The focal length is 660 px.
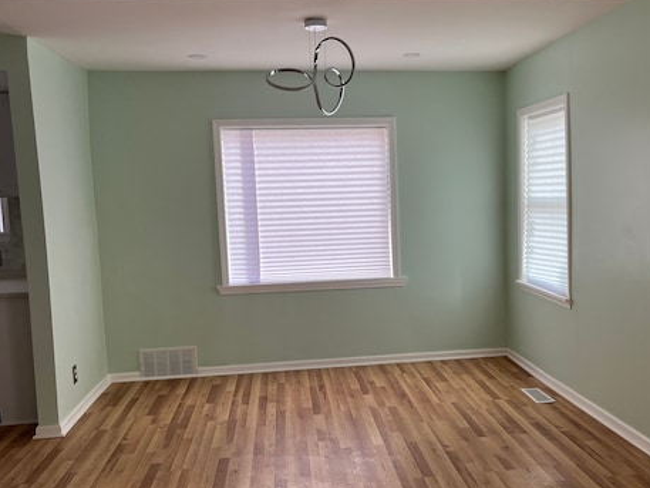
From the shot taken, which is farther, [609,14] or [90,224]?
[90,224]

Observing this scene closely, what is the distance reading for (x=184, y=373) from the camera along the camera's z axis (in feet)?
18.3

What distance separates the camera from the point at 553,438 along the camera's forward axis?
3.79 meters

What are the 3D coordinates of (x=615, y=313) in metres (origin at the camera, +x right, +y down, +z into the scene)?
(1.72, 0.41, 3.81)

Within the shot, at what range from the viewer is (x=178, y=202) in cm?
547

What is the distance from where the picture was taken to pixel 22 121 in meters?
4.14

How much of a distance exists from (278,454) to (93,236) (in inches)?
99.1

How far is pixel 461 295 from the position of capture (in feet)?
18.7

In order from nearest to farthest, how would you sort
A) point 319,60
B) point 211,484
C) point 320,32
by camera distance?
point 211,484 < point 320,32 < point 319,60

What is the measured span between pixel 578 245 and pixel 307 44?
2.22 m

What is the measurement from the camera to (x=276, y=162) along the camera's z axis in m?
5.53

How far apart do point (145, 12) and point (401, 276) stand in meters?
2.98

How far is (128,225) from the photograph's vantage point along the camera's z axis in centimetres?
546

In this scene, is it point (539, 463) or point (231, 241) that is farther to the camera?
point (231, 241)

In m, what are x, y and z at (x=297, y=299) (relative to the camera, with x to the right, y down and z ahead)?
(-0.22, 0.47, 5.61)

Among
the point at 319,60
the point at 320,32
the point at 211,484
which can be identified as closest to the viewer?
the point at 211,484

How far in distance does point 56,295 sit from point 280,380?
6.02 ft

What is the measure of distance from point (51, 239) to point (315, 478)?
2275 mm

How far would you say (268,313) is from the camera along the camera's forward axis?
5.60 metres

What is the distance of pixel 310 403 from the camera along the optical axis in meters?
4.71

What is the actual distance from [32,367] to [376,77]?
3.36 meters

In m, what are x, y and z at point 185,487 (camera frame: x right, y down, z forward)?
(-0.71, 1.24, 3.42)

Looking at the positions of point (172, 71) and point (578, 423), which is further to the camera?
point (172, 71)
